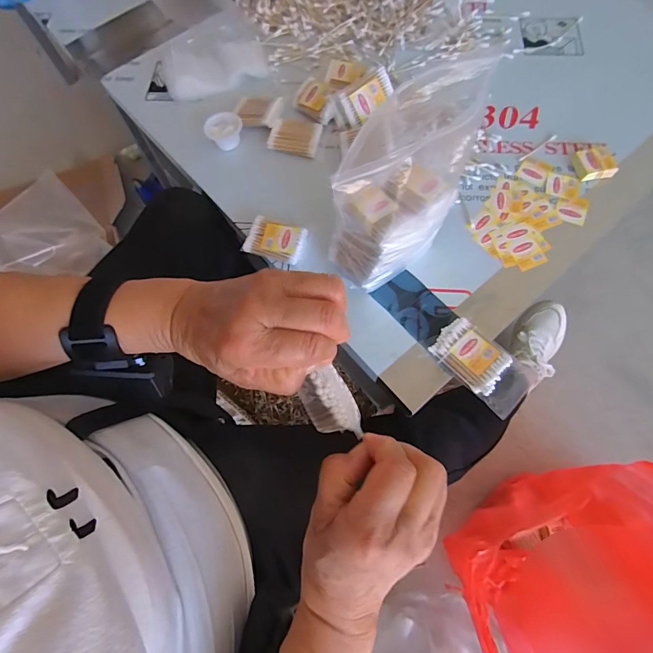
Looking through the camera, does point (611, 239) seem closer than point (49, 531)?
No

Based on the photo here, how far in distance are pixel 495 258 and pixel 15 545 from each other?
521mm

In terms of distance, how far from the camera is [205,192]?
1.849 feet

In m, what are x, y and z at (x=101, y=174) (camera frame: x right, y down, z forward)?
(-0.645, -0.436, 1.123)

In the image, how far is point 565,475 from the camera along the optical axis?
0.715 m

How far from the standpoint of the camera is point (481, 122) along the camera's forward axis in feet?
1.877

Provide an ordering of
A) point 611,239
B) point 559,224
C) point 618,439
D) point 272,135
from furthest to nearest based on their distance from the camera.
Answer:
1. point 611,239
2. point 618,439
3. point 272,135
4. point 559,224

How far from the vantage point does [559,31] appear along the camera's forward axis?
0.639 meters

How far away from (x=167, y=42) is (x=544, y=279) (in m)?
0.716

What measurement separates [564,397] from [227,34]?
0.988 metres

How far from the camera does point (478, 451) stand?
0.611m

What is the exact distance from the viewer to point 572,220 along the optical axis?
51.9 cm

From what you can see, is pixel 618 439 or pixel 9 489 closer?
pixel 9 489

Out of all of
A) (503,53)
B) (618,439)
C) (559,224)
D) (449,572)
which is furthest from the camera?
(618,439)

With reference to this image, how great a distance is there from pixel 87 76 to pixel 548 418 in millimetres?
1661

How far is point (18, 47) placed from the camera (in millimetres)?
1347

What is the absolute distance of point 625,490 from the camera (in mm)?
678

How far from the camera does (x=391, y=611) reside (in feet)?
2.374

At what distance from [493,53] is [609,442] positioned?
2.636ft

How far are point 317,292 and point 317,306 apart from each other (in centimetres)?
1.2

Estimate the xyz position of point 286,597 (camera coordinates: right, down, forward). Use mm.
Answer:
(-30, 200, 289)

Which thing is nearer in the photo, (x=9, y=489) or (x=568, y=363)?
(x=9, y=489)

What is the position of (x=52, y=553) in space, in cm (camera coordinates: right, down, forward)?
(-11.1, 9.2, 15.8)
